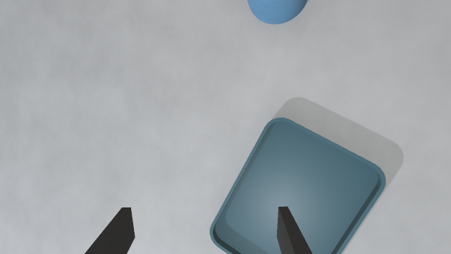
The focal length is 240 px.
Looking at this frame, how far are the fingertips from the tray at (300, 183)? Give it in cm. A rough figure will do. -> Roughly 19 cm
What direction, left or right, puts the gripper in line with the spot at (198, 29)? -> Left
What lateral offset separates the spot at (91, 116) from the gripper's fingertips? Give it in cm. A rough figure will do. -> Left: 18 cm
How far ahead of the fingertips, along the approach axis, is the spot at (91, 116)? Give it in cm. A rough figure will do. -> Roughly 24 cm
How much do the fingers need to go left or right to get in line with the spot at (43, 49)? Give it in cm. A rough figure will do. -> Left: 27 cm
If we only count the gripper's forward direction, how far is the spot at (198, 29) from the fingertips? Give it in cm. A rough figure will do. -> Roughly 23 cm
